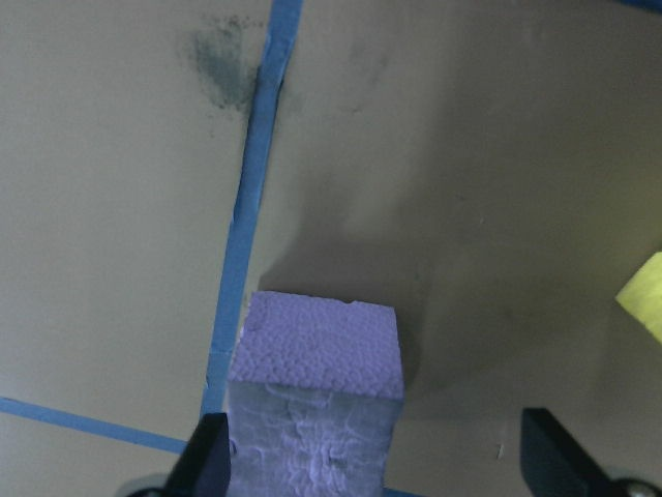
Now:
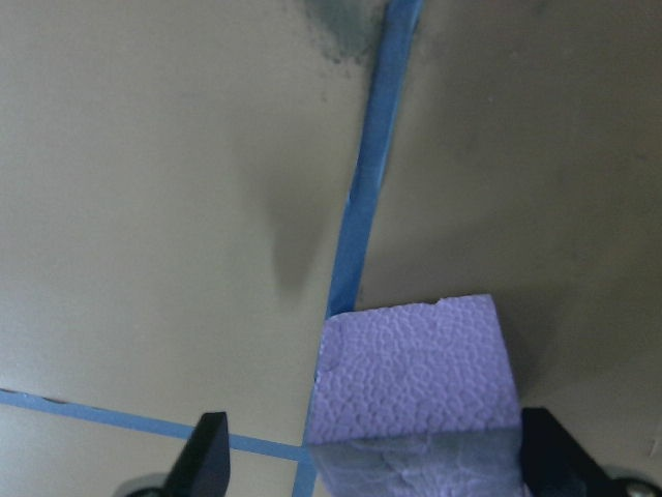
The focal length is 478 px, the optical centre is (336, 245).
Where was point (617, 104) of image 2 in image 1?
[437, 155]
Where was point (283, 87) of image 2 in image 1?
[180, 124]
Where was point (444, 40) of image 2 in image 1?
[303, 98]
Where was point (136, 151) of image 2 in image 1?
[57, 167]
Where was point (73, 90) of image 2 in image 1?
[9, 113]
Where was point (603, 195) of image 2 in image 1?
[434, 226]
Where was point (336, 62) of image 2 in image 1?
[221, 108]
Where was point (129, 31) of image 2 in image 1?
[57, 71]
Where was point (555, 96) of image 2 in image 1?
[391, 146]
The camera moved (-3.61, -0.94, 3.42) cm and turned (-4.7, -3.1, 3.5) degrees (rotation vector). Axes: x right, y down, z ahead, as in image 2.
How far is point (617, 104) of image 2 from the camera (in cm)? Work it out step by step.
In image 1: (437, 155)
Lens distortion: small
Without the rotation = (437, 155) rotated by (4.7, 3.1, -3.5) degrees = (460, 105)
Disparity in x = 460 - 617 = -157 px
Pixels from centre = 460 - 336 = 124 px
Depth = (focal length × move right - pixels from centre × move ahead) / disparity = (478 × (-3.61) - 124 × 3.42) / (-157) = (-1725.58 - 424.08) / (-157) = -2149.66 / (-157) = 13.7 cm
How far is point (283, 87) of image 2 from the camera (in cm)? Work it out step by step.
In image 1: (180, 124)
Lens distortion: small
Without the rotation = (180, 124) rotated by (4.7, 3.1, -3.5) degrees = (197, 93)
Disparity in x = 197 - 283 = -86 px
Pixels from centre = 197 - 336 = -139 px
Depth = (focal length × move right - pixels from centre × move ahead) / disparity = (478 × (-3.61) - (-139) × 3.42) / (-86) = (-1725.58 - (-475.38)) / (-86) = -1250.2 / (-86) = 14.5 cm
